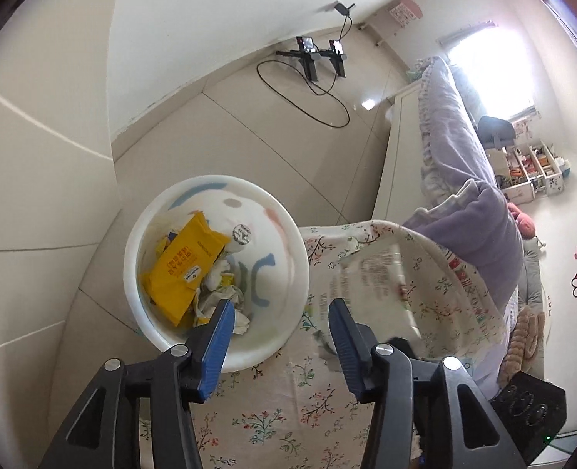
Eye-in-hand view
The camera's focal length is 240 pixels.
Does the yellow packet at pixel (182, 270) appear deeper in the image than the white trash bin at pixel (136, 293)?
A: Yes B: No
A: Yes

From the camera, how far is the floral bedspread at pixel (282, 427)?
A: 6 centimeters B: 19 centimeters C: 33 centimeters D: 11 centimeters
B: 19 centimeters

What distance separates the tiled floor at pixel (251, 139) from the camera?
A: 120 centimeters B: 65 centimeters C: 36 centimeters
B: 65 centimeters

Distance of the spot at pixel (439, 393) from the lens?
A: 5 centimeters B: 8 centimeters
A: 5 centimeters

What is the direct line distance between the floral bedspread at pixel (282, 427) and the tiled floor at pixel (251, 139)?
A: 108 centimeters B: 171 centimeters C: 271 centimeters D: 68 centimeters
D: 68 centimeters

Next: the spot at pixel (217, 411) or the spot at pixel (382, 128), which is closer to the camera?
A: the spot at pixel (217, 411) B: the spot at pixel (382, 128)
A: the spot at pixel (217, 411)

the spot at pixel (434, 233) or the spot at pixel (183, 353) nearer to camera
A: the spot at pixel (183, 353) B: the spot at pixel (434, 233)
A: the spot at pixel (183, 353)

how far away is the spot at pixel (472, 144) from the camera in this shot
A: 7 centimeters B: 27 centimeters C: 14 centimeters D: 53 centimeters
D: 53 centimeters

